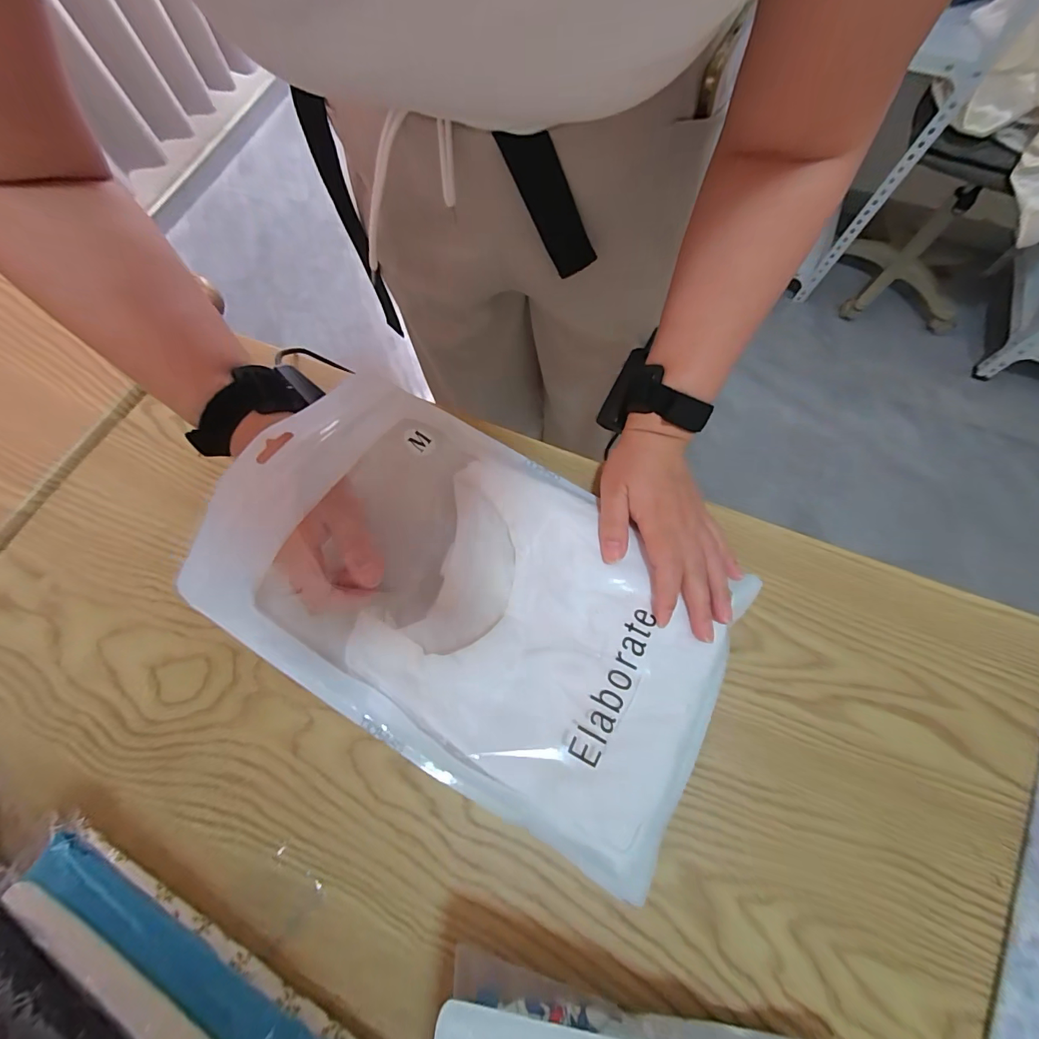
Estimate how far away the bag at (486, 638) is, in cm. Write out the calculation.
Opposite edges: (227, 469), (691, 775)
Real span ≈ 36.2 cm
Span in pixels = √((691 - 227)² + (775 - 469)²) = 556 px
Focal length ≈ 440 px
Distance = focal length × real span / span in pixels = 440 × 36.2 / 556 = 28.6 cm
